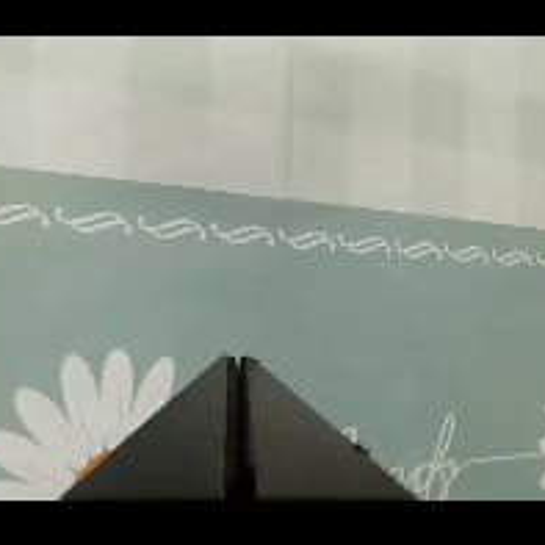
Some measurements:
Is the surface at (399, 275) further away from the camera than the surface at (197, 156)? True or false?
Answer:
True.
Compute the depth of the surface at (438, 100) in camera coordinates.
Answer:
From where the picture was taken, the surface at (438, 100) is about 367 millimetres away.
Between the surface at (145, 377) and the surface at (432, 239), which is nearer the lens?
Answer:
The surface at (432, 239) and the surface at (145, 377) differ in depth, and the closer of them is the surface at (145, 377).
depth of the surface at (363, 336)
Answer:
From the viewpoint of this photo, the surface at (363, 336) is 340 millimetres away.
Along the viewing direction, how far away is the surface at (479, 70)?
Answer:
Measured from the camera, the surface at (479, 70) is 382 millimetres away.
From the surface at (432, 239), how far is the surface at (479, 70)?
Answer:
distance from the surface at (432, 239) to the surface at (479, 70) is roughly 103 millimetres
